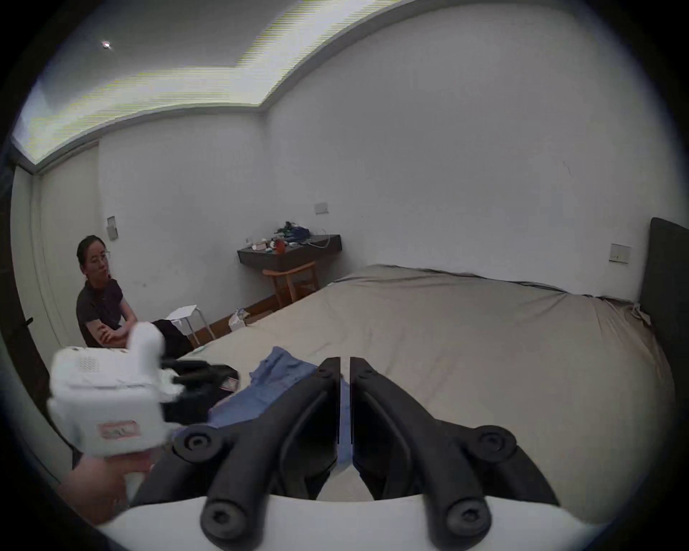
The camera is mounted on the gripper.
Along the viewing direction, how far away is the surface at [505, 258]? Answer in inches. 35.3 inches, roughly.
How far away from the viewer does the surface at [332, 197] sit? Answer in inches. 63.5 inches or so.
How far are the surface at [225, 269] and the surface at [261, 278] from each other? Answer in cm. Just about 41.1 centimetres.
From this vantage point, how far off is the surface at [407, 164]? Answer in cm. Around 110.1 centimetres.
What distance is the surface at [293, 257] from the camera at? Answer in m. Maybe 1.408 metres.
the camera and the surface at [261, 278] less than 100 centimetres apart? nope
